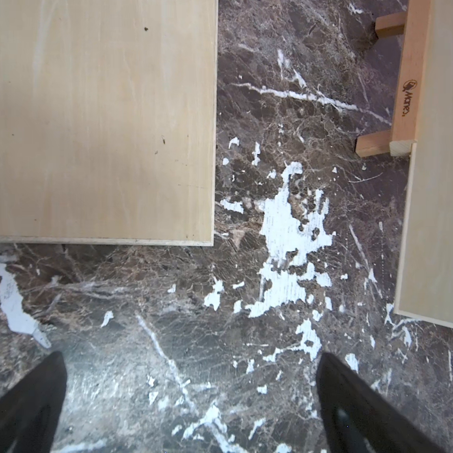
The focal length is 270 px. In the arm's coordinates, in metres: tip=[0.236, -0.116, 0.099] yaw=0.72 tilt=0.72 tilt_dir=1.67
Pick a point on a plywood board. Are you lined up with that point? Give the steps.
Plywood board: pixel (16, 111)
Going straight down, the gripper lands at: (127, 309)
Gap right in the image ≈ -0.067 m
Gap up in the image ≈ 0.110 m
Image right, in the arm's axes = (cos(yaw), sin(yaw)) = (cos(0.72), sin(0.72)) = (0.752, 0.659)
Image up, in the arm's axes = (-sin(yaw), cos(yaw)) = (-0.659, 0.752)
Move = gap right × image right + gap up × image up = -0.067 × (0.752, 0.659) + 0.110 × (-0.659, 0.752) = (-0.123, 0.039) m
Target = tip + move = (0.236, -0.116) + (-0.123, 0.039) = (0.113, -0.077) m
Length of the move = √((-0.123)² + 0.039²) = 0.129 m
Lined up (within 0.02 m)? 0.129 ≥ 0.02, so no
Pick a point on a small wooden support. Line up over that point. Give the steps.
Small wooden support: pixel (408, 73)
Going straight down, the gripper lands at: (127, 309)
Gap right in the image ≈ 0.263 m
Gap up in the image ≈ 0.197 m
Image right, in the arm's axes = (cos(yaw), sin(yaw)) = (cos(0.72), sin(0.72)) = (0.752, 0.659)
Image up, in the arm's axes = (-sin(yaw), cos(yaw)) = (-0.659, 0.752)
Move = gap right × image right + gap up × image up = 0.263 × (0.752, 0.659) + 0.197 × (-0.659, 0.752) = (0.068, 0.321) m
Target = tip + move = (0.236, -0.116) + (0.068, 0.321) = (0.304, 0.205) m
Length of the move = √(0.068² + 0.321²) = 0.328 m
Lined up before the move (within 0.02 m)? 0.328 ≥ 0.02, so no
